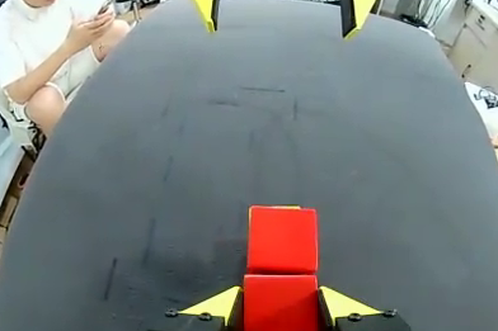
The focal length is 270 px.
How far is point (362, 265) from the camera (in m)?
0.23
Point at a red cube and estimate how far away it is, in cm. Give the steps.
Location: (282, 241)
Edge pixels: (248, 239), (316, 241)
Size in the image = sqrt((316 - 248)**2 + (241 - 239)**2) = 68 px
Real size ~ 3.0 cm
Depth = focal length * real size / size in the image = 270 * 3.0 / 68 = 11.9 cm
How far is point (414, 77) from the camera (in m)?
0.40
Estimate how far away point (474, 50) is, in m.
1.30
